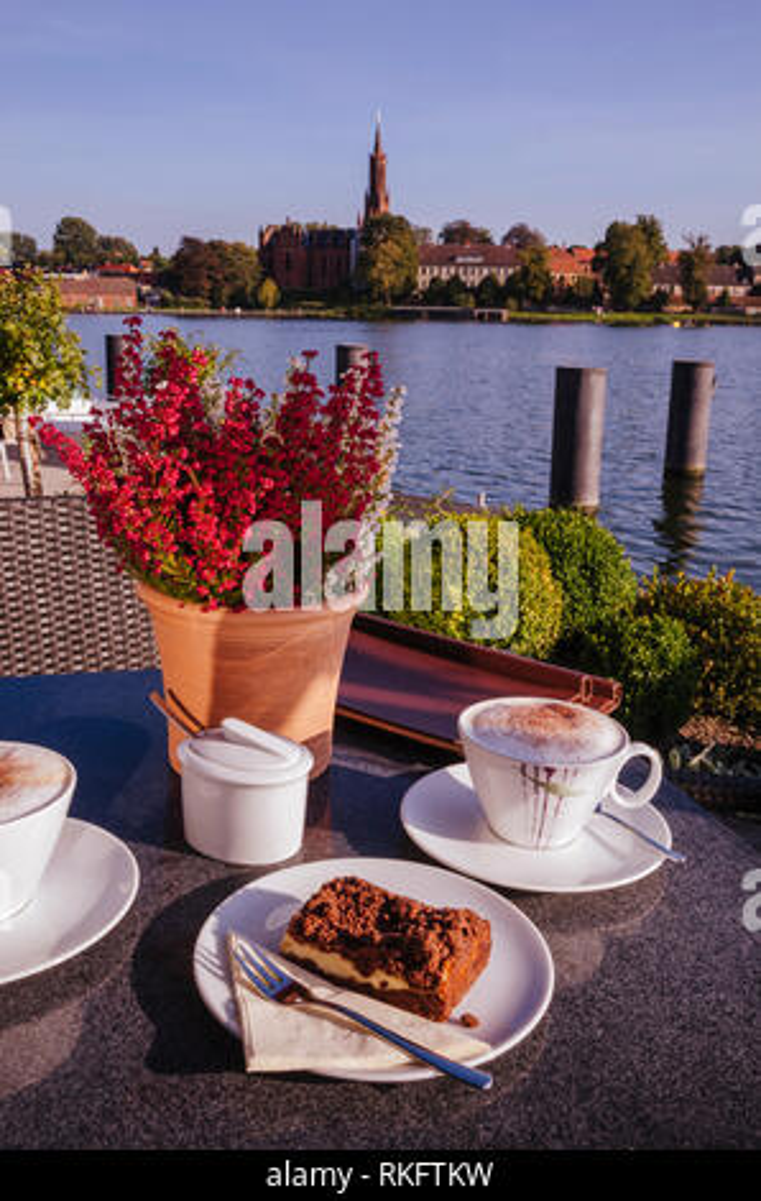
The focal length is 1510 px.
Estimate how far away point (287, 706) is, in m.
1.06
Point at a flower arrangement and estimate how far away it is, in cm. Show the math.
Position in the image: (226, 461)
Opposite edges: (80, 481), (397, 438)
Apparent span = √((397 − 80)² + (481 − 438)²) = 320 px
True span ≈ 21.2 cm
Distance = focal length × true span ÷ apparent span = 1510 × 21.2 ÷ 320 = 100.0 cm
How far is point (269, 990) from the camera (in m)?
0.81
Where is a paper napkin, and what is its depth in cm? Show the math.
Position in the image: (330, 1031)
Opposite edges: (238, 1015), (486, 1051)
Apparent span = √((486 − 238)² + (1051 − 1015)²) = 251 px
True span ≈ 12.9 cm
Distance = focal length × true span ÷ apparent span = 1510 × 12.9 ÷ 251 = 77.6 cm
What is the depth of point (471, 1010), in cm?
81.4
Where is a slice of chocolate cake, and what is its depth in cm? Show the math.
Position in the image: (389, 946)
Opposite edges: (292, 921), (481, 969)
Apparent span = √((481 − 292)² + (969 − 921)²) = 195 px
True span ≈ 10.7 cm
Distance = focal length × true span ÷ apparent span = 1510 × 10.7 ÷ 195 = 82.9 cm
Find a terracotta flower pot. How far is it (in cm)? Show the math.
Position in the image: (254, 668)
Opposite edges: (157, 640), (335, 691)
Apparent span = √((335 − 157)² + (691 − 640)²) = 185 px
True span ≈ 12.8 cm
Distance = focal length × true span ÷ apparent span = 1510 × 12.8 ÷ 185 = 104.5 cm
